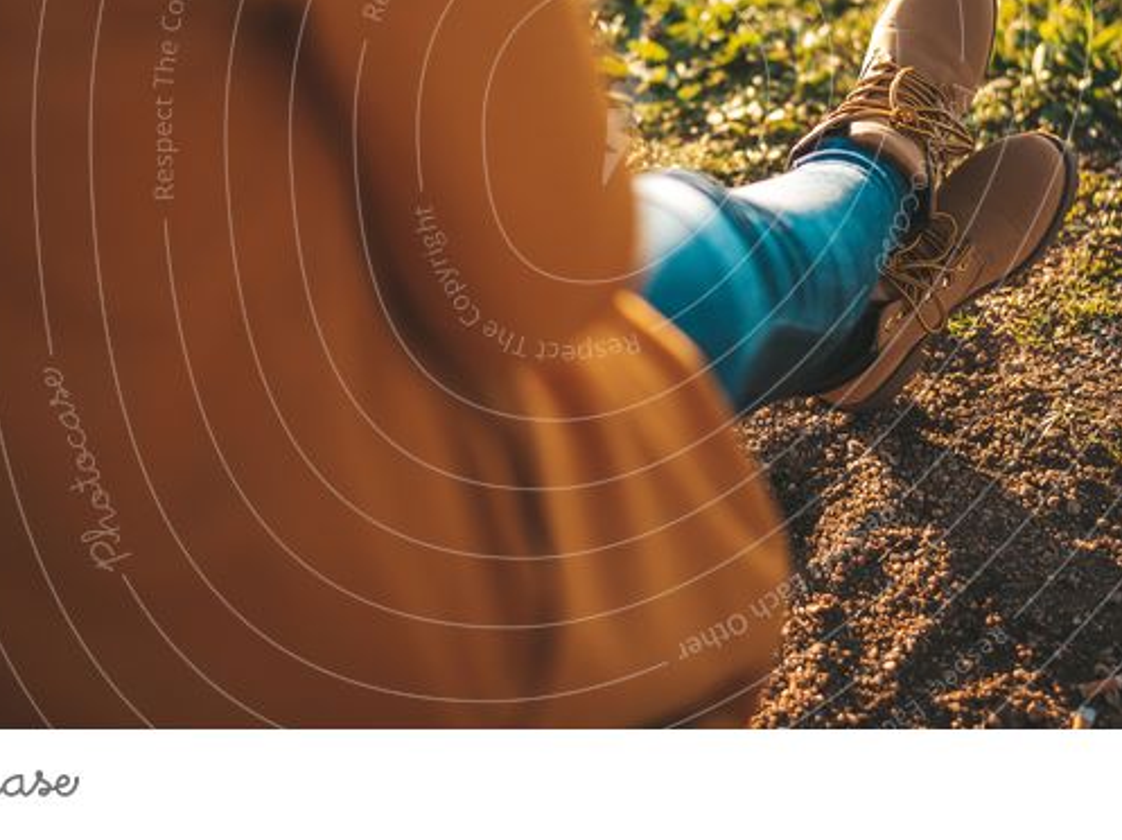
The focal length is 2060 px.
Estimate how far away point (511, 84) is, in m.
1.050
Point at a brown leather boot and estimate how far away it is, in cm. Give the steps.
Location: (962, 251)
Edge pixels: (838, 405), (1055, 138)
Size in pixels = √((1055 − 838)² + (405 − 138)²) = 344 px
Real size ≈ 26.2 cm
Distance from the camera = focal length × real size / size in pixels = 2060 × 26.2 / 344 = 156.9 cm
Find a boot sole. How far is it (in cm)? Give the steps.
Location: (917, 335)
Edge pixels: (847, 412), (1075, 186)
Size in pixels = √((1075 − 847)² + (412 − 186)²) = 321 px
Real size ≈ 23.3 cm
Distance from the camera = focal length × real size / size in pixels = 2060 × 23.3 / 321 = 149.5 cm
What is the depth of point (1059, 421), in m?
1.483
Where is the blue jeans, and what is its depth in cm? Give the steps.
Location: (773, 267)
Edge pixels: (662, 315), (917, 202)
Size in pixels = √((917 − 662)² + (315 − 202)²) = 279 px
Real size ≈ 18.6 cm
Distance from the camera = focal length × real size / size in pixels = 2060 × 18.6 / 279 = 137.3 cm
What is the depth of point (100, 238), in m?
1.034
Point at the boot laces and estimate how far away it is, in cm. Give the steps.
Location: (910, 111)
Edge pixels: (858, 80), (971, 150)
Size in pixels = √((971 − 858)² + (150 − 80)²) = 133 px
Real size ≈ 10.4 cm
Distance from the camera = focal length × real size / size in pixels = 2060 × 10.4 / 133 = 161.1 cm
